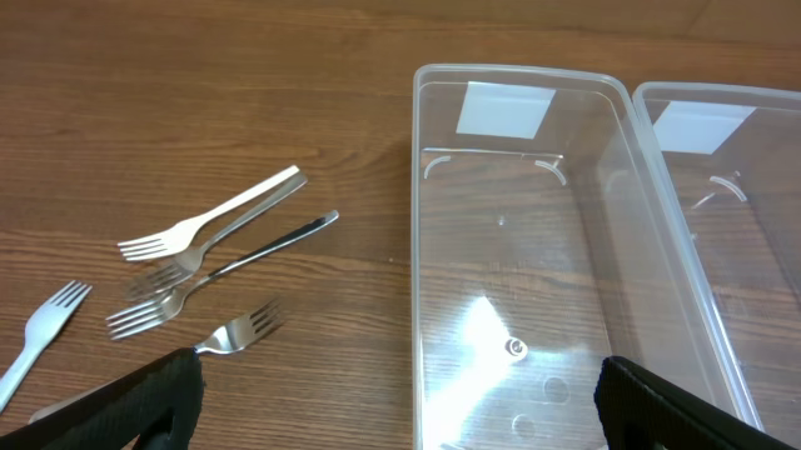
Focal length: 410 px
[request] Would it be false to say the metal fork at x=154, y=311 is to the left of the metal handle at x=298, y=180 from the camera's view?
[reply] No
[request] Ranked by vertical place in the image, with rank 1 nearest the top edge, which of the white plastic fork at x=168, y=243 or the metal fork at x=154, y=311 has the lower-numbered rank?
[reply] The white plastic fork
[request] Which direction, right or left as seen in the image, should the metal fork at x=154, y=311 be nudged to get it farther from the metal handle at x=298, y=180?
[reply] Left
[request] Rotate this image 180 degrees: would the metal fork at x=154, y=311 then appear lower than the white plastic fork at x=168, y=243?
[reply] No
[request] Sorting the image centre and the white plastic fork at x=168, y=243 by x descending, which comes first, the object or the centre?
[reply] The centre
